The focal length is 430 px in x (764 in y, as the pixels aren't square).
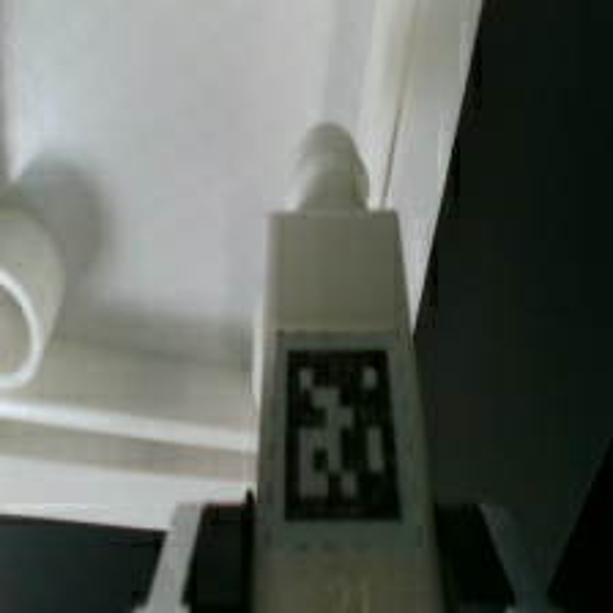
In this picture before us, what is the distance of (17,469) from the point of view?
185 millimetres

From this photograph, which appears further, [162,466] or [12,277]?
[162,466]

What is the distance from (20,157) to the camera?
0.547 ft

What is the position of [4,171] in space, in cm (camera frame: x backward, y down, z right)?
(-16.8, -2.9, -11.9)

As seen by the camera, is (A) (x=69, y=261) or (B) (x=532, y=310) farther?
(B) (x=532, y=310)

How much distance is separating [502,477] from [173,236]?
0.643ft

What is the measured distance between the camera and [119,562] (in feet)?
0.790

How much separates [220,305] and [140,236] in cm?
3.7

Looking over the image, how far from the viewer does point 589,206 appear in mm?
199

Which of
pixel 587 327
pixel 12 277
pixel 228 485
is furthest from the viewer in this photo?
pixel 587 327

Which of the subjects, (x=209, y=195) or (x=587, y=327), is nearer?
(x=209, y=195)

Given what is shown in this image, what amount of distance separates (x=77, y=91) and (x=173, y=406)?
0.257 feet

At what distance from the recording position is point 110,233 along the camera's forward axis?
0.180m

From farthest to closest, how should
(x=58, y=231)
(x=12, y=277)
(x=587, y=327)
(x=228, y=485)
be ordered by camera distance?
(x=587, y=327), (x=228, y=485), (x=58, y=231), (x=12, y=277)

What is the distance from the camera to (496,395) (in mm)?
231

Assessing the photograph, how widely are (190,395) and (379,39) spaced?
4.49 inches

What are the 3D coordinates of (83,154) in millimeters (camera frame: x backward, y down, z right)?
(-169, -32, -89)

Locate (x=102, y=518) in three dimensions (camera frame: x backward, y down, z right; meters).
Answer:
(-0.198, 0.056, -0.095)

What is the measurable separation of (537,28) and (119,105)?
164 millimetres

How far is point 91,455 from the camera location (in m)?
0.190

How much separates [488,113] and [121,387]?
0.168m

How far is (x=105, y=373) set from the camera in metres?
0.186

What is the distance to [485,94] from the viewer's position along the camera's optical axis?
0.585 feet
